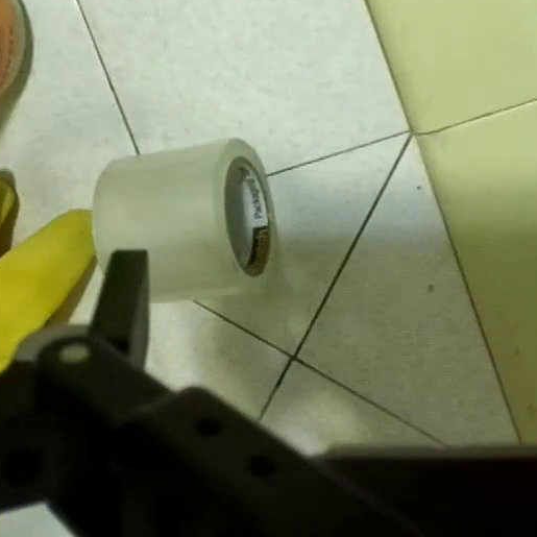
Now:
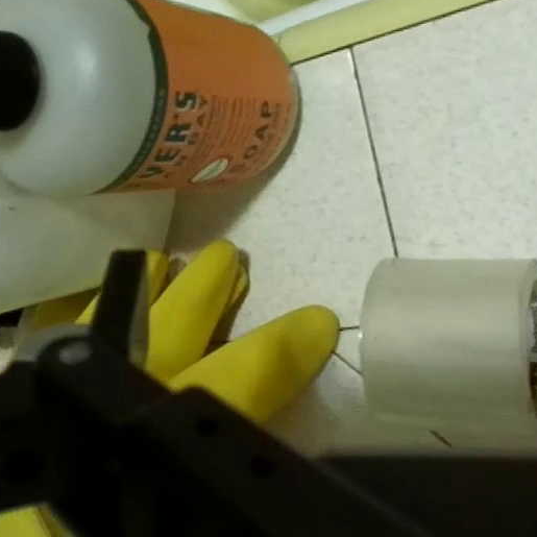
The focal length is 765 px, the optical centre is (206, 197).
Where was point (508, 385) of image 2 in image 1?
[217, 251]
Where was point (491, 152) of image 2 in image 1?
[198, 46]
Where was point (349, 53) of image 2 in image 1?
out of view
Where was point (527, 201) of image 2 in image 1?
[233, 86]
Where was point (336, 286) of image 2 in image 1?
[93, 188]
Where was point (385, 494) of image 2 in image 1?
on the gripper
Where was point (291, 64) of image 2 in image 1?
out of view
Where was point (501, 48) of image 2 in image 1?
out of view
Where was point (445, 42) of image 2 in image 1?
out of view
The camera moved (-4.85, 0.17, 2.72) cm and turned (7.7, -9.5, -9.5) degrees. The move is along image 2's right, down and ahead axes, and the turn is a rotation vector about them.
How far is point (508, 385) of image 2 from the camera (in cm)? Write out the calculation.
Same point in image 1: (217, 251)
Lens distortion: small
Corrected for the turn = (217, 251) rotated by (-7.7, 9.5, 9.5) degrees = (328, 369)
Parallax in x = 328 - 508 = -180 px
Pixels from centre = 328 - 206 = 122 px
Depth = (focal length * move right - pixels from centre * move ahead) / parallax = (765 * (-4.85) - 122 * 2.72) / (-180) = (-3710.25 - 331.84) / (-180) = -4042.09 / (-180) = 22.5 cm
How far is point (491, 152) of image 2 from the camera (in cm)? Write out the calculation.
Same point in image 1: (198, 46)
Lens distortion: small
Corrected for the turn = (198, 46) rotated by (-7.7, 9.5, 9.5) degrees = (341, 160)
Parallax in x = 341 - 491 = -150 px
Pixels from centre = 341 - 206 = 135 px
Depth = (focal length * move right - pixels from centre * move ahead) / parallax = (765 * (-4.85) - 135 * 2.72) / (-150) = (-3710.25 - 367.2) / (-150) = -4077.45 / (-150) = 27.2 cm
